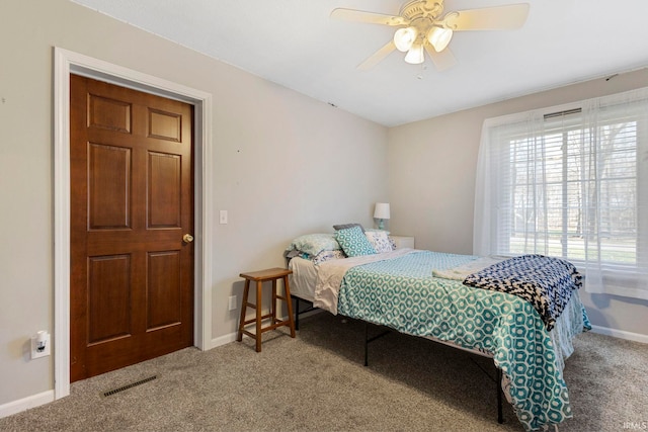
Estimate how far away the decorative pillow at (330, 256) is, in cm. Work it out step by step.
Edges: (311, 260), (343, 252)
Actual size: about 31.8 cm
Size in the image = sqrt((343 - 311)^2 + (260 - 252)^2) = 33 px
Focal length: about 290 px
Depth = focal length * actual size / size in the image = 290 * 31.8 / 33 = 279.5 cm
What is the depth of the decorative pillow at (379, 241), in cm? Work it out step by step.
Edges: (365, 231), (394, 248)
Actual size: about 40.5 cm
Size in the image = sqrt((394 - 365)^2 + (248 - 231)^2) = 34 px
Depth = focal length * actual size / size in the image = 290 * 40.5 / 34 = 345.4 cm
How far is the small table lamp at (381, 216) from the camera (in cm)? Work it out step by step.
Edges: (382, 202), (381, 229)
Actual size: about 38.5 cm
Size in the image = sqrt((382 - 381)^2 + (229 - 202)^2) = 27 px
Depth = focal length * actual size / size in the image = 290 * 38.5 / 27 = 413.5 cm
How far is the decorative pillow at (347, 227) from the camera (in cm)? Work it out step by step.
Edges: (332, 226), (363, 228)
Actual size: about 35.9 cm
Size in the image = sqrt((363 - 332)^2 + (228 - 226)^2) = 31 px
Depth = focal length * actual size / size in the image = 290 * 35.9 / 31 = 335.8 cm
